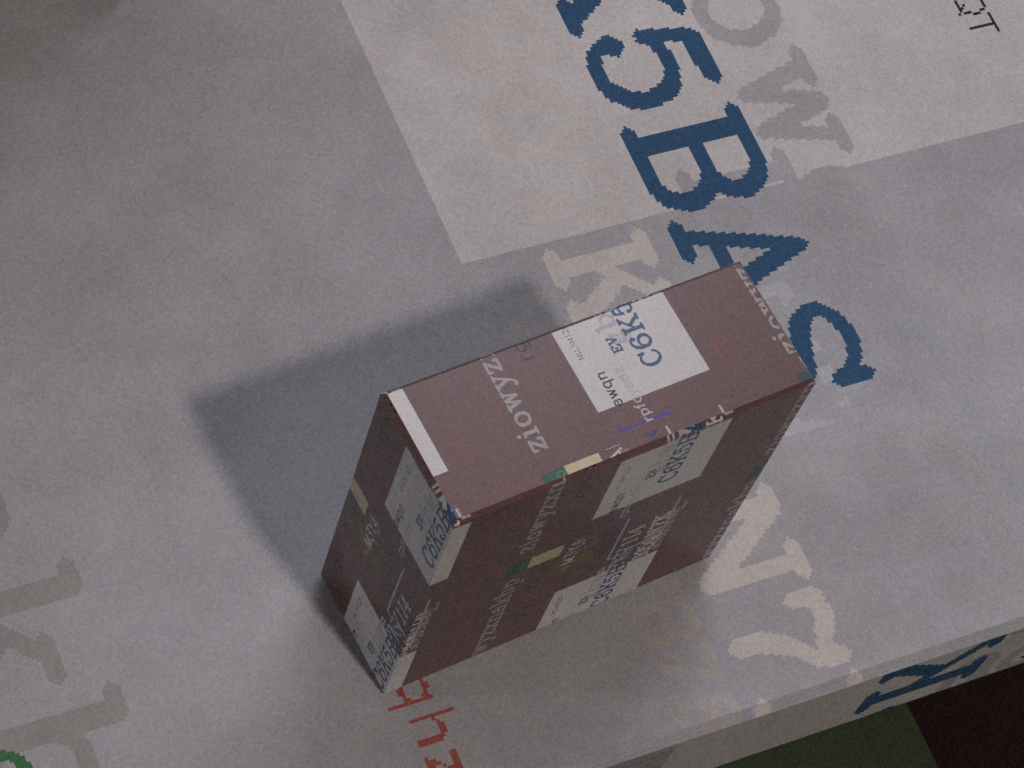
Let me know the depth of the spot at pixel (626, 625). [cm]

54.9 centimetres

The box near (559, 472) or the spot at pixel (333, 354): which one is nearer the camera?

the box near (559, 472)

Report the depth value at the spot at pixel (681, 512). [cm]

52.4 centimetres

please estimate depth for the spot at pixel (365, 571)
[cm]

51.5 centimetres

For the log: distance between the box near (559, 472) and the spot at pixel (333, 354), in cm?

10.4 centimetres

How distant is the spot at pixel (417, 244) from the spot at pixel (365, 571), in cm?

9.6 centimetres

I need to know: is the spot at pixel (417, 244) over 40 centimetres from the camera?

yes

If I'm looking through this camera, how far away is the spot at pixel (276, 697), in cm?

52.5 centimetres

